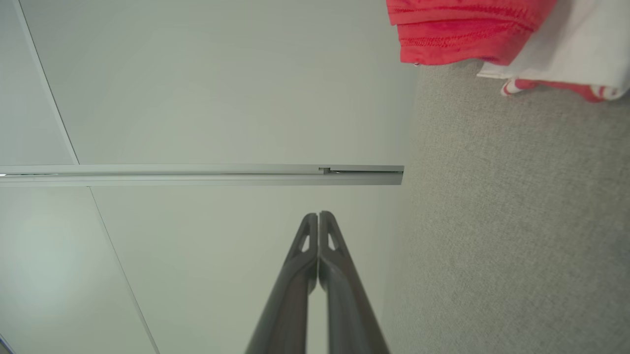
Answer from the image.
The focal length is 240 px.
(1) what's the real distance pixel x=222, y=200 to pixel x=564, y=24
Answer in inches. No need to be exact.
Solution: Around 32 inches.
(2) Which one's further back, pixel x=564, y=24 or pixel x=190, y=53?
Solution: Probably pixel x=190, y=53.
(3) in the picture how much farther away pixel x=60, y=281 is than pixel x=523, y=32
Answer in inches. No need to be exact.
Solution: 33 inches farther.
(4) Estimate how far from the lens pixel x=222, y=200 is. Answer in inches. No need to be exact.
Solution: Its depth is about 31 inches.
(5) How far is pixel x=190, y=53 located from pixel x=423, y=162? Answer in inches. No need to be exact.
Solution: roughly 25 inches
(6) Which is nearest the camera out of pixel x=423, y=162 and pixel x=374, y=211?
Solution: I'd say pixel x=423, y=162.
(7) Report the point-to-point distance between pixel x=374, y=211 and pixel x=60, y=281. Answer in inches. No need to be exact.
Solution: They're about 50 inches apart.
